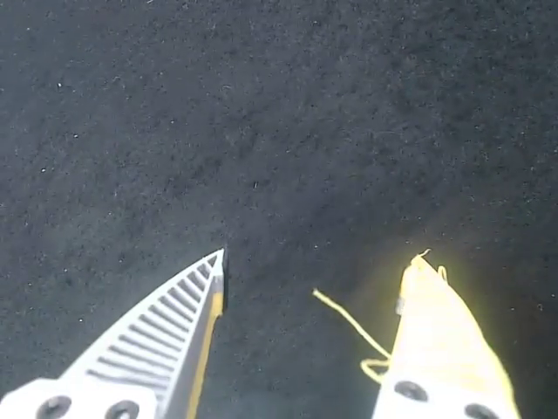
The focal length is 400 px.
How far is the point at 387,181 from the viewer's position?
202mm

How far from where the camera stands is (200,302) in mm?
105

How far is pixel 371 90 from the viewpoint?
0.688ft

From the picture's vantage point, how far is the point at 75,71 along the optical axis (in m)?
0.238

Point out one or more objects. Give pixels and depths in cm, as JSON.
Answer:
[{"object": "black table", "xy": [262, 105], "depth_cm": 21.7}]

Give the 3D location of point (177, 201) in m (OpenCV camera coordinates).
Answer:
(-0.050, -0.002, 0.217)

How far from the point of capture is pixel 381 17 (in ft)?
0.708

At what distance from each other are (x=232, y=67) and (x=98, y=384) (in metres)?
0.184

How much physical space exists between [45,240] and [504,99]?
0.257 meters

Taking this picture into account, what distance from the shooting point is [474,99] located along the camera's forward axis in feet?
0.664

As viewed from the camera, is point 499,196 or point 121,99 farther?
point 121,99

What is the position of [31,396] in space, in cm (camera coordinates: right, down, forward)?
(-4.2, 3.4, 7.0)

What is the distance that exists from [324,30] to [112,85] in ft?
0.413

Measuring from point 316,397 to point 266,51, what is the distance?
182 mm

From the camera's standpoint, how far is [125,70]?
0.764 ft

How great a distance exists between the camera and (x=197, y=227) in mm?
213

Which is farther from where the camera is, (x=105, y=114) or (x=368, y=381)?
(x=105, y=114)

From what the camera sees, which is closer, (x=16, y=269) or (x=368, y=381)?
(x=368, y=381)
